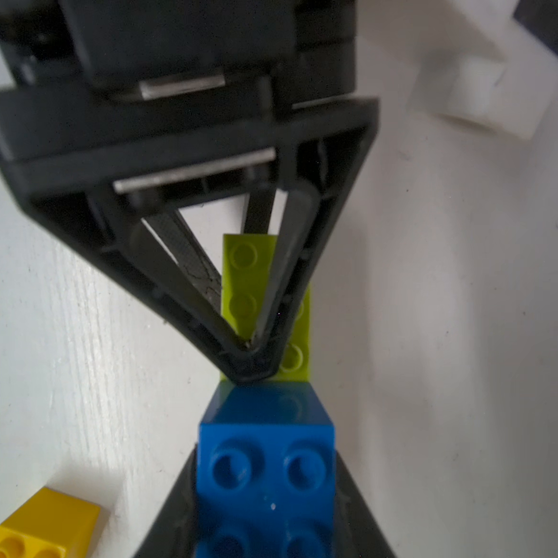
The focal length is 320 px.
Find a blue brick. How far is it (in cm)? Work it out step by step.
Location: (265, 446)
Endpoints: (196, 476), (334, 478)
Size in the image = √((334 − 196)² + (478 − 476)²) = 138 px
Actual size ≈ 3.1 cm
Distance from the camera = focal length × actual size ÷ size in the image = 320 × 3.1 ÷ 138 = 7.2 cm
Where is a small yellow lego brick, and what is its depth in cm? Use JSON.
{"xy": [42, 539], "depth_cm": 12.9}
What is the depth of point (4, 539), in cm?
12.8
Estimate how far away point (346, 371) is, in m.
0.153
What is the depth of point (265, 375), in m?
0.100
